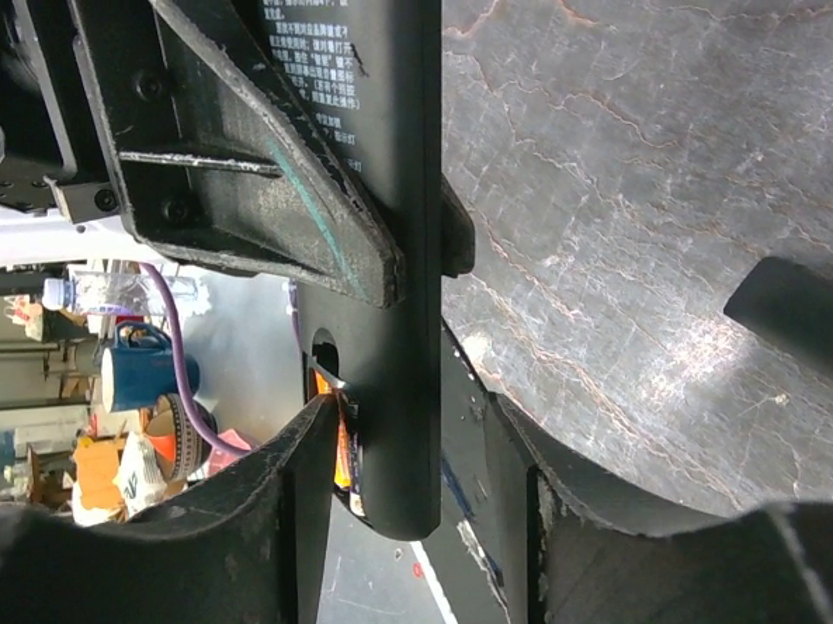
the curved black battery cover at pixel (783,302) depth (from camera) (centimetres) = 20.3
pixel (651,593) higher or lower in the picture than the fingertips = lower
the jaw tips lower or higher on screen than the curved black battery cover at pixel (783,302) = lower
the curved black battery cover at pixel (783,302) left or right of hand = right
